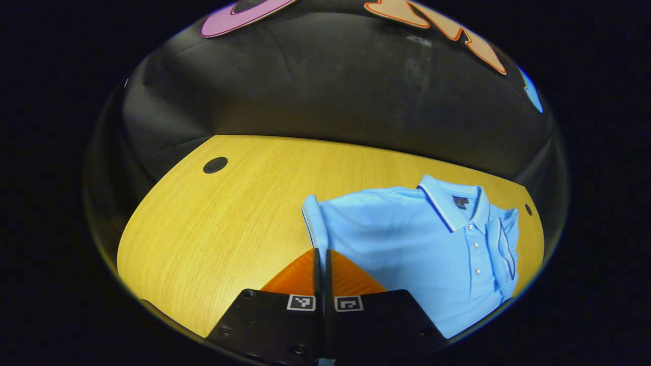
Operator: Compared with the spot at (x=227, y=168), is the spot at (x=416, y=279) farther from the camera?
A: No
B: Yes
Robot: A
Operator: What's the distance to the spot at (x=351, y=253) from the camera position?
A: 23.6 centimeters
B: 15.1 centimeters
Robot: B
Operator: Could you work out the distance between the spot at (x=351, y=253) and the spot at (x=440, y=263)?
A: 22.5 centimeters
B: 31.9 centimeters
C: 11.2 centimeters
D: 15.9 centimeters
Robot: C
